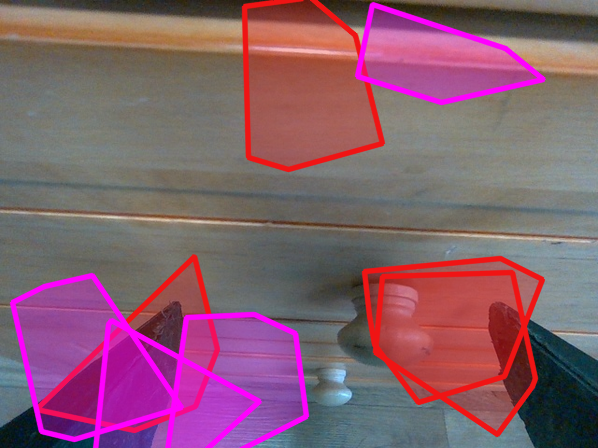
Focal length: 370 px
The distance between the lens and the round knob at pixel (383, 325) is 3.6 inches.
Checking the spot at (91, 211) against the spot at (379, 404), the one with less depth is the spot at (91, 211).
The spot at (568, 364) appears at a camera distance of 2.9 inches.
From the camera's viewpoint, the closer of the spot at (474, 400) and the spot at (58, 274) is the spot at (58, 274).
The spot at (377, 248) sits 3.3 inches from the camera.
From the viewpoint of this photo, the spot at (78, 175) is 2.6 inches away.
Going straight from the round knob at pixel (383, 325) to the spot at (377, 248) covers 0.8 inches.
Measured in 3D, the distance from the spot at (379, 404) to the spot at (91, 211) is 15.8 inches.
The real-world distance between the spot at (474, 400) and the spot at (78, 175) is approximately 18.2 inches.
